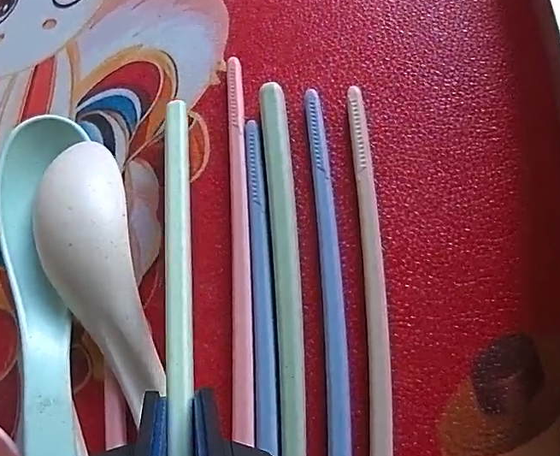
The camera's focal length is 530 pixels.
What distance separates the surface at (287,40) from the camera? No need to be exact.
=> 0.18 m
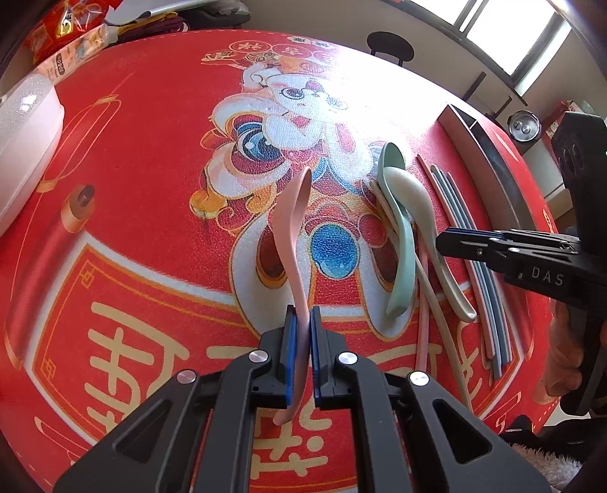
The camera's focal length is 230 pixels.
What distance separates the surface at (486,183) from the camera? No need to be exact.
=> 0.22 m
